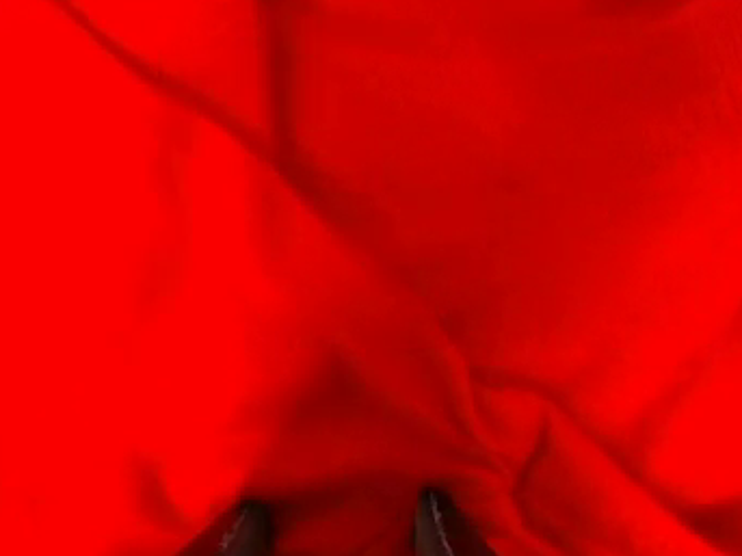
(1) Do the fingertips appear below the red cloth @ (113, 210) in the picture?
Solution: yes
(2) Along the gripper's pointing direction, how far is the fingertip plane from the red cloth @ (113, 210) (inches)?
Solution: 0.9 inches
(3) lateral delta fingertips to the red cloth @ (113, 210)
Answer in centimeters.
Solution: left 3.3 centimeters
